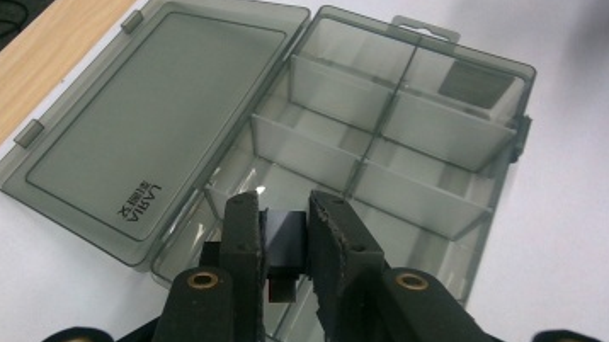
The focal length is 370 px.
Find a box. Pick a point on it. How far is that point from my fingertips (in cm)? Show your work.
Where the fingertips would meet: pixel (283, 223), depth ≈ 11.4 cm
Box: pixel (436, 130), depth ≈ 20.9 cm
Forward = object depth - fingertip depth = 20.9 - 11.4 = 9.5 cm
Right of the fingertips ≈ 9.5 cm
Down from the fingertips ≈ -4.7 cm
Total distance = sqrt(forward^2 + right^2 + down^2) = sqrt(9.5^2 + 9.5^2 + (-4.7)^2) = 14.2 cm
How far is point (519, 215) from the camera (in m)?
0.212
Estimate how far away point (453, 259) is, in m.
0.203
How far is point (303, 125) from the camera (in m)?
0.246
